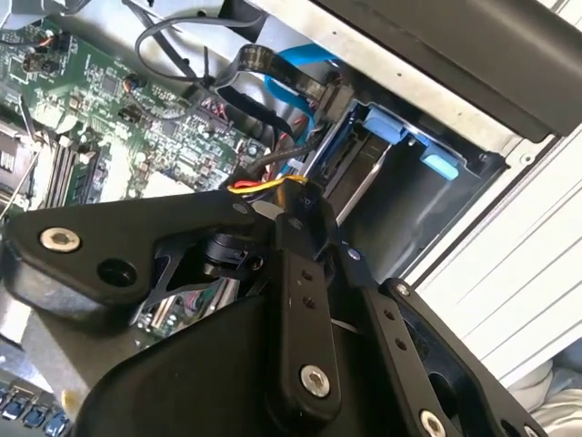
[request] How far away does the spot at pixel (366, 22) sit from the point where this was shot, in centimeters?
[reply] 13 cm
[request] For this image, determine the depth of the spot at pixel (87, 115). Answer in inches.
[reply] 12 in
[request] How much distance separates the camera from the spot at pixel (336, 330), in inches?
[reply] 3 in
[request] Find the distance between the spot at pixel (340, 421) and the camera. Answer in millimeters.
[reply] 65 mm
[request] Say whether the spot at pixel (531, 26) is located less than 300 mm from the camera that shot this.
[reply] yes
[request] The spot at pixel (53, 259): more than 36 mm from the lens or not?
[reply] yes
